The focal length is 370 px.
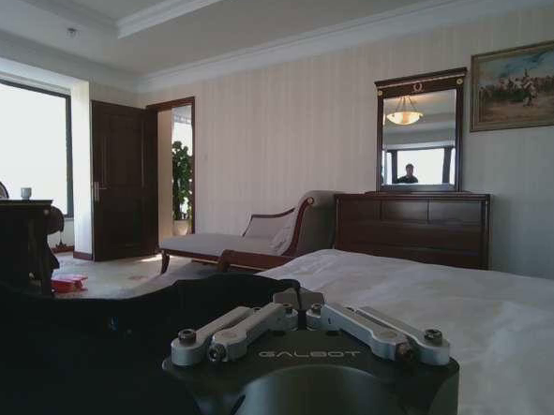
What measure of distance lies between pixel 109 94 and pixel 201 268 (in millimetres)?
2552

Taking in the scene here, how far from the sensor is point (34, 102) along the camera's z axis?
477.2 centimetres

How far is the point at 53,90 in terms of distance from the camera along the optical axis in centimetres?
494.3

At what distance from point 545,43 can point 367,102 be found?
1.35 meters

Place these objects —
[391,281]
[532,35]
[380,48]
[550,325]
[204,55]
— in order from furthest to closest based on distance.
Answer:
[204,55]
[380,48]
[532,35]
[391,281]
[550,325]

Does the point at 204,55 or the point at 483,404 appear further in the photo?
the point at 204,55

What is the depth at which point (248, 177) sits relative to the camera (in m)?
4.15

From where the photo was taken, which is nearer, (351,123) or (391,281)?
(391,281)

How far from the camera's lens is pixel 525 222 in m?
2.74

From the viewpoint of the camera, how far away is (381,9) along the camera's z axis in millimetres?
3177

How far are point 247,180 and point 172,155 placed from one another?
5.539 ft

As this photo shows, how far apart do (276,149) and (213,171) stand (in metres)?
0.92

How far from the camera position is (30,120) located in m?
4.75

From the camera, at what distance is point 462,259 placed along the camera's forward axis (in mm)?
2553

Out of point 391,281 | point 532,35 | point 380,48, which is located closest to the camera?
point 391,281

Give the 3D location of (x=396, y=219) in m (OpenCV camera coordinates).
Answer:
(0.917, 0.093, 2.799)

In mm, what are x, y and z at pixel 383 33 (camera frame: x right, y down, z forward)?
(956, -1562, 3287)

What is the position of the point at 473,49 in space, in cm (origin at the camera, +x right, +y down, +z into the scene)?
(156.3, -126.0, 290.5)

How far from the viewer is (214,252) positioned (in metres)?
3.46

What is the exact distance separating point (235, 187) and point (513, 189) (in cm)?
271.7

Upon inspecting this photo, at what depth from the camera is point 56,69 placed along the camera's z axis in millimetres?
4104

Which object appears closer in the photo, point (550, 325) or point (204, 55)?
point (550, 325)

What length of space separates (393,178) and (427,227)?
694 mm
